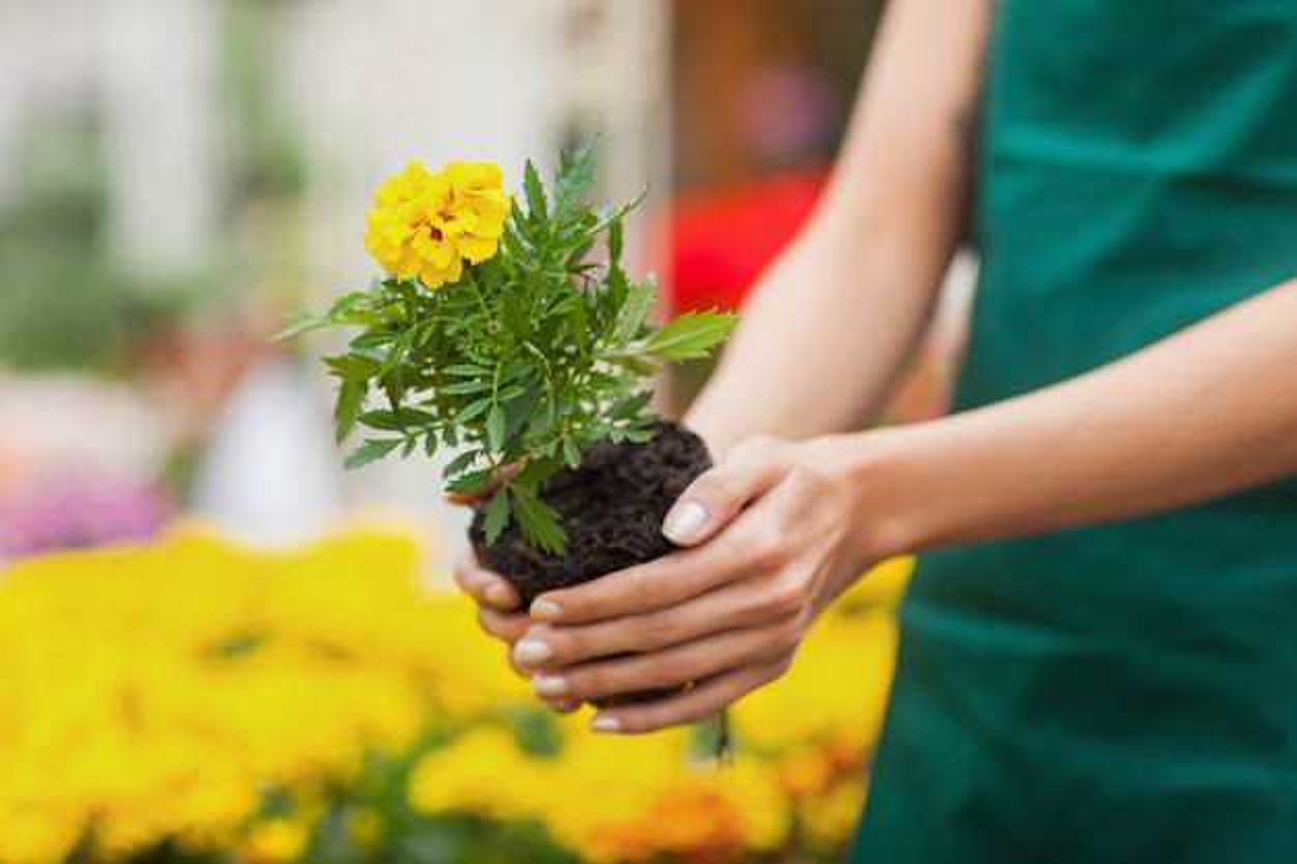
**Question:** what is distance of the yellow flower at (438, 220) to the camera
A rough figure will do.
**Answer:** ~1.1 meters

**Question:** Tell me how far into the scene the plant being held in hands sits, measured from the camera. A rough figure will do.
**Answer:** ~1.1 meters

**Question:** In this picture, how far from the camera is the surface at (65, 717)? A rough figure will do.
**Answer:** ~1.6 meters

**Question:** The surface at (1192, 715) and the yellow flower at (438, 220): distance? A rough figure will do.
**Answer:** ~0.5 meters

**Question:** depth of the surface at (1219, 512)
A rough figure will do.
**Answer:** ~1.3 meters

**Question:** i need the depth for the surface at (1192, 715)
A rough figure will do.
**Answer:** ~1.3 meters

